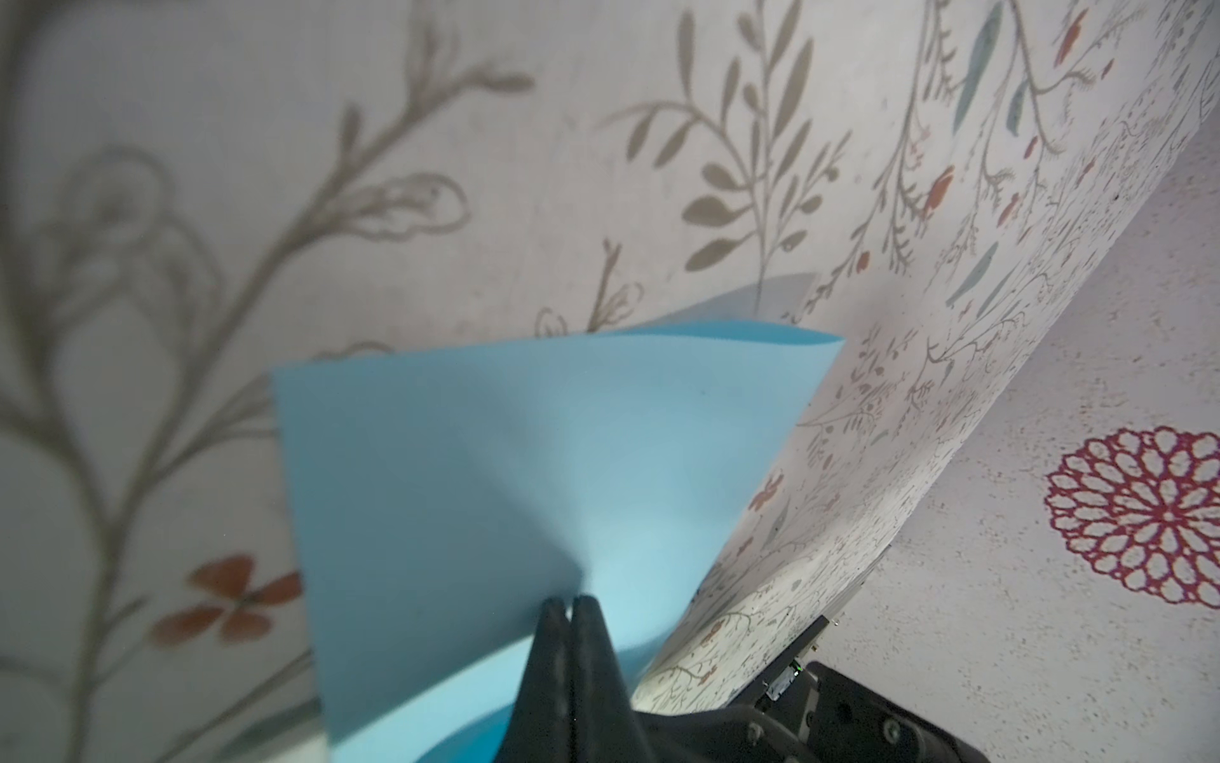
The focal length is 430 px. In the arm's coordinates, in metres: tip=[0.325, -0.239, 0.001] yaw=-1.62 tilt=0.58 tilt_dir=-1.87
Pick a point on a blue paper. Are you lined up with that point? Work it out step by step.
Blue paper: at (506, 475)
Spot straight below the gripper: (559, 605)
Offset right in the picture ≈ -0.010 m
Offset up in the picture ≈ 0.047 m
Picture right, in the arm's axes = (cos(yaw), sin(yaw)) = (cos(-1.62), sin(-1.62)) = (-0.049, -0.999)
Picture up, in the arm's axes = (-sin(yaw), cos(yaw)) = (0.999, -0.049)
Move = offset right × picture right + offset up × picture up = -0.010 × (-0.049, -0.999) + 0.047 × (0.999, -0.049) = (0.047, 0.008) m
Goal = tip + move = (0.325, -0.239) + (0.047, 0.008) = (0.372, -0.231) m
Distance to move = √(0.047² + 0.008²) = 0.048 m
Lined up (within 0.02 m)? 0.048 ≥ 0.02, so no
